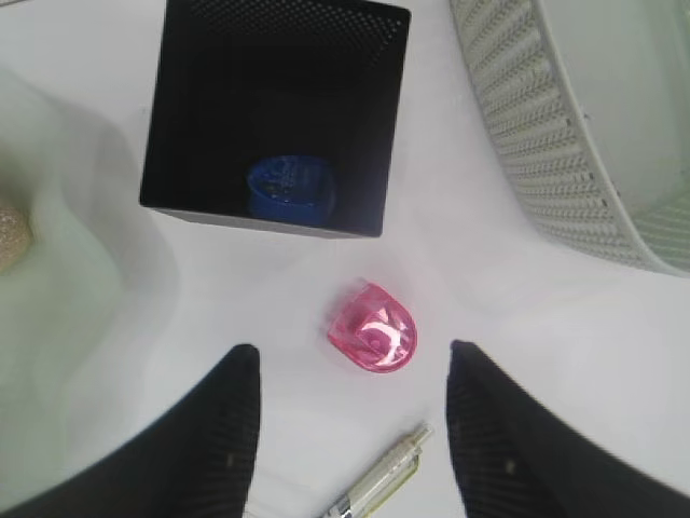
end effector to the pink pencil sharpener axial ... 121 millimetres
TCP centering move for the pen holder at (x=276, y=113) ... left 37 millimetres and up 39 millimetres
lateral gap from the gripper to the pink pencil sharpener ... right 10 millimetres
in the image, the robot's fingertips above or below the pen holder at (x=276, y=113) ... below
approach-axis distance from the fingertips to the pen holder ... 158 millimetres
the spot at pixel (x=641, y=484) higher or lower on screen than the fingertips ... lower
